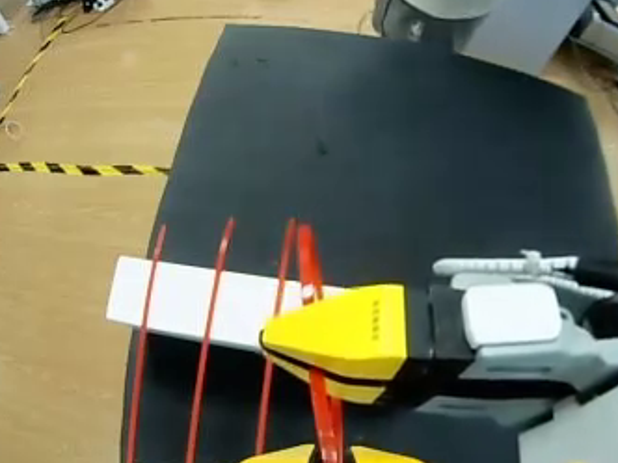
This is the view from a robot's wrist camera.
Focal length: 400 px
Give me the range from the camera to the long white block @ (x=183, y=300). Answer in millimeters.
336 millimeters

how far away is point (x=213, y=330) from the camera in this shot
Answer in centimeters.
32.6 centimeters

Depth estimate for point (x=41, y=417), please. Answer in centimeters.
105.4 centimeters

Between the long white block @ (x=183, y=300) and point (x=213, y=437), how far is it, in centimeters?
17.8 centimeters

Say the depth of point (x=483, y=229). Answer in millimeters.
488 millimeters

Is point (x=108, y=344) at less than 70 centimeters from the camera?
No

